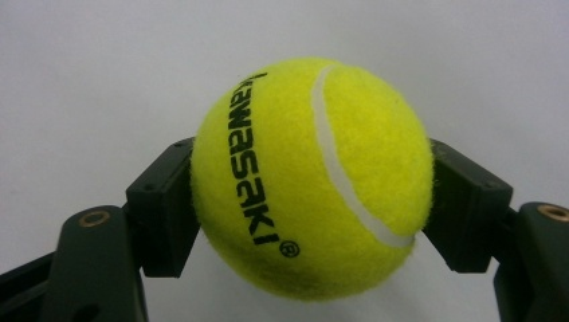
The point at (x=349, y=54) sits 16.5cm from the camera.
Comparing the point at (x=259, y=264) with the point at (x=196, y=285), the nearer to the camera is the point at (x=259, y=264).
The straight-line distance between the point at (x=452, y=126) and the point at (x=314, y=18) is 9.9cm.
